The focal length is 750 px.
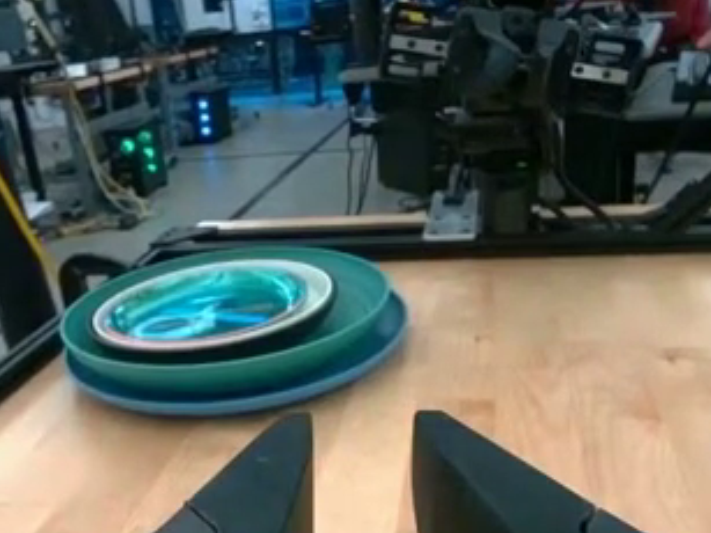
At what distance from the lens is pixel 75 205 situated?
16.021ft

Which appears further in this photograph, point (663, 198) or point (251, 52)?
point (251, 52)

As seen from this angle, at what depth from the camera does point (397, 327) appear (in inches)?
21.42

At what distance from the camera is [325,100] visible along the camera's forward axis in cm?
584.3

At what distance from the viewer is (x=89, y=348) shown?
515 mm

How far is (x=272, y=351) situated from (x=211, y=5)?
5495mm

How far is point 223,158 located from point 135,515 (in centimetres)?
556.3

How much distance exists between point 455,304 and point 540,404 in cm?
18.2

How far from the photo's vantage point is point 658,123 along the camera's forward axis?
1121mm

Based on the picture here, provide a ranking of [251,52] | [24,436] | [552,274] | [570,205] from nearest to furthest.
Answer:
[24,436], [552,274], [570,205], [251,52]

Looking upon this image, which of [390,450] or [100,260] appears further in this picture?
[100,260]

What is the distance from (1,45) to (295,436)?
4.772 m

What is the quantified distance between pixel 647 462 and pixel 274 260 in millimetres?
357

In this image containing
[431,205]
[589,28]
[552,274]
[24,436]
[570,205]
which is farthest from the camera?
[431,205]

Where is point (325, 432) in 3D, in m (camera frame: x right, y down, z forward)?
(-0.019, 0.101, 0.451)

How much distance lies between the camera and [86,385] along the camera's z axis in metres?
0.489

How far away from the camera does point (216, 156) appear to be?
5869 mm

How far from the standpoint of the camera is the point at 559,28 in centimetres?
54.1

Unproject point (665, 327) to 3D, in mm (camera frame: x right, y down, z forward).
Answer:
(223, 46, 561)

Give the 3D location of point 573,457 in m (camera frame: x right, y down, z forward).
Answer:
(0.116, 0.103, 0.406)

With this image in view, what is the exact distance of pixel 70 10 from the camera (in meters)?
4.662

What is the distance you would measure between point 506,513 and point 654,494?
1.102ft

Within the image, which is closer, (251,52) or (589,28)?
(589,28)
